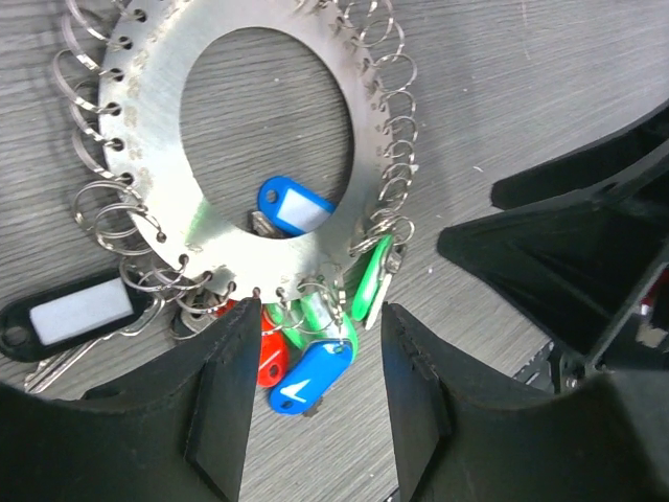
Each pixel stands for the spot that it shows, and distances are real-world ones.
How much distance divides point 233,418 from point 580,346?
5.42 inches

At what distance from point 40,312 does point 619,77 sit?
0.49 m

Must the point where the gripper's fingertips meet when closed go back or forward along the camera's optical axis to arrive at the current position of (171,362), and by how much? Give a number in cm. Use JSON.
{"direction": "back", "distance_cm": 6.0}

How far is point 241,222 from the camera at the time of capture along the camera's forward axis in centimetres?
19.1

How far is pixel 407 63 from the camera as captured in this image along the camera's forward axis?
0.794ft

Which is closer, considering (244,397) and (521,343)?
(244,397)

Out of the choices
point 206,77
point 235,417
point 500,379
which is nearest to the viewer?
point 500,379

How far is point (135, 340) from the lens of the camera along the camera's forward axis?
16.8 centimetres

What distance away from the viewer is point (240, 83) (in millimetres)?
183

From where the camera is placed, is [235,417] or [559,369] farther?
[559,369]

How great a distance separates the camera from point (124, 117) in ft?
0.51

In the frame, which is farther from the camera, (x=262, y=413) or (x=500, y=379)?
(x=262, y=413)

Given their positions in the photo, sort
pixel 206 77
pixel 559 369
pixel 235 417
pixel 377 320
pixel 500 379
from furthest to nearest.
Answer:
pixel 559 369 → pixel 377 320 → pixel 206 77 → pixel 235 417 → pixel 500 379

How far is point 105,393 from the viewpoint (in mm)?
70

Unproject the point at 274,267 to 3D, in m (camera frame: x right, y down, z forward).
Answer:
(-0.026, 0.007, 0.198)

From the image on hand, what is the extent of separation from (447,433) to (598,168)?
0.19 metres

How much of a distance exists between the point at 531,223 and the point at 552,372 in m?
0.29

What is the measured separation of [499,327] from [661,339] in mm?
175

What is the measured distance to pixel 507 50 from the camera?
300mm

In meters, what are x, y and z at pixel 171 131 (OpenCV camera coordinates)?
(-0.060, -0.044, 0.164)

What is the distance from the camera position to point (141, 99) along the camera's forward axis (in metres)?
0.16

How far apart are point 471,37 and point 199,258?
0.21 m

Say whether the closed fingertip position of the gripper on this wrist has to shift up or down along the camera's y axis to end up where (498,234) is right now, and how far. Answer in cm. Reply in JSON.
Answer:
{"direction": "up", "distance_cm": 2.5}

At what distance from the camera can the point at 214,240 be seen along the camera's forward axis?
7.09 inches

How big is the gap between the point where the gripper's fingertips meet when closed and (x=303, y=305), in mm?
58

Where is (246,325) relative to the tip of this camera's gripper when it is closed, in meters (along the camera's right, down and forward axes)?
(-0.018, 0.001, -0.031)

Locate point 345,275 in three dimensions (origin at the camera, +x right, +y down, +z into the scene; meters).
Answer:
(0.005, 0.012, 0.226)
